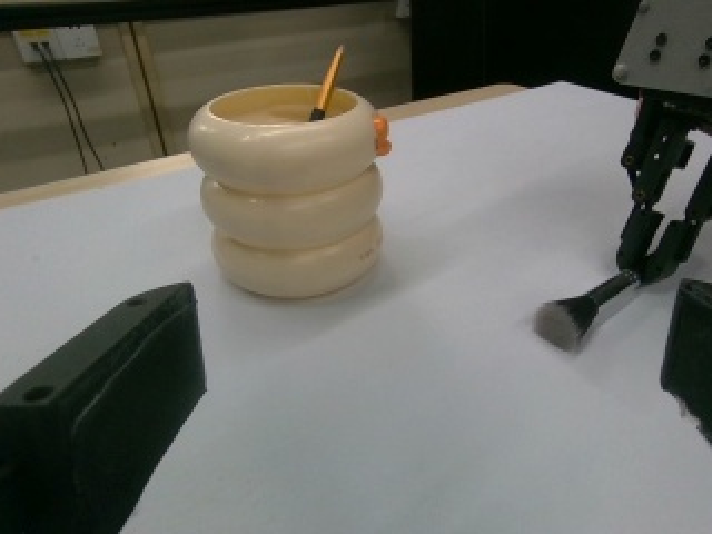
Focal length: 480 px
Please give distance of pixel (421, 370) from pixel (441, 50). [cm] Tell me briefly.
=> Straight line: 141.4cm.
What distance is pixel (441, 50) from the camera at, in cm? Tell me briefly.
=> I'd say 143.8cm.
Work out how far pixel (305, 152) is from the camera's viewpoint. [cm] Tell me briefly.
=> 22.7cm from the camera.
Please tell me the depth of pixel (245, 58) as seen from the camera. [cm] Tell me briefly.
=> Estimated at 152.4cm.
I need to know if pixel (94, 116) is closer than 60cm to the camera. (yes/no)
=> No.
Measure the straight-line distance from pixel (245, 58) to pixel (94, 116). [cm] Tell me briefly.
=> Looks like 47.5cm.
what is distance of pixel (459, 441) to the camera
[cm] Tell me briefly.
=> Maybe 19.8cm.
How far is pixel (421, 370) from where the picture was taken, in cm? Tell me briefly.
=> Maybe 23.2cm.
